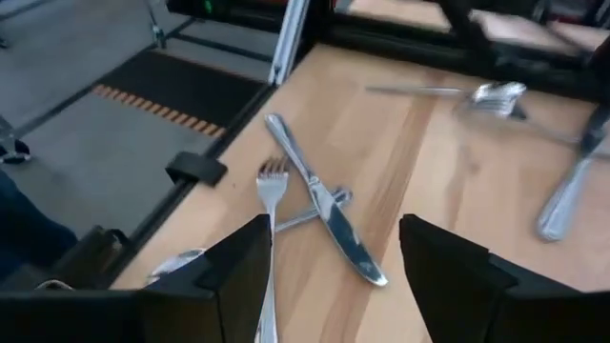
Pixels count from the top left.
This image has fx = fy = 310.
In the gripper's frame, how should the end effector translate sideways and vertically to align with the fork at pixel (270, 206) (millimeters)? To center the fork at pixel (270, 206) on the tool axis, the gripper moves 44 millimeters left and 72 millimeters down.
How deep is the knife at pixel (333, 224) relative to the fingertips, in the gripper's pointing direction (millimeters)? Estimated 134 millimeters.
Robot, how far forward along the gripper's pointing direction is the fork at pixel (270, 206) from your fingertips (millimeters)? 157 millimeters.
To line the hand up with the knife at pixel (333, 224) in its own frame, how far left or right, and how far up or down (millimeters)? It's 11 millimeters right and 77 millimeters down in the gripper's frame.
